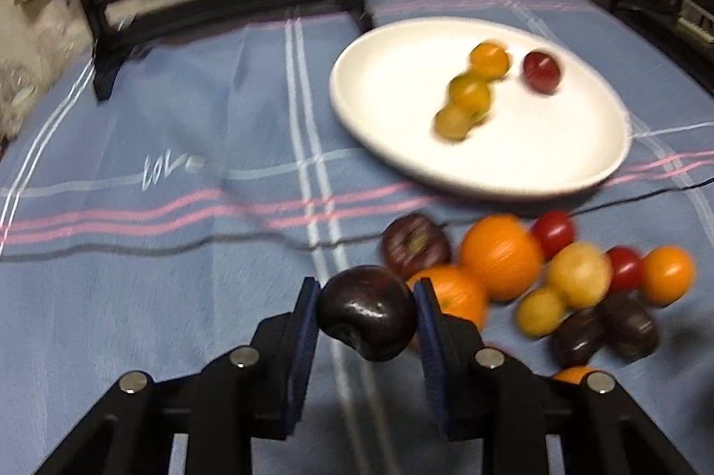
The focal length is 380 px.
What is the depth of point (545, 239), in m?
0.203
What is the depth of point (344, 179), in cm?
25.9
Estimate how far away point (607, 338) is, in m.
0.155
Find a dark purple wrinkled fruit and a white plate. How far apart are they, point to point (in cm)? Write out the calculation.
Dark purple wrinkled fruit: pixel (366, 309), depth ≈ 10.1 cm
White plate: pixel (539, 144), depth ≈ 27.9 cm
Difference in the image plane ≈ 15.8 cm
Depth difference = 27.9 − 10.1 = 17.8 cm
Straight-line distance = √(difference in the image plane² + depth difference²) = √(15.8² + 17.8²) = 23.8 cm
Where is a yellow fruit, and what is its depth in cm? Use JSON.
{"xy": [580, 271], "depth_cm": 17.3}
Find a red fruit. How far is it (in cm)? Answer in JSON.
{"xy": [553, 229], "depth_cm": 20.2}
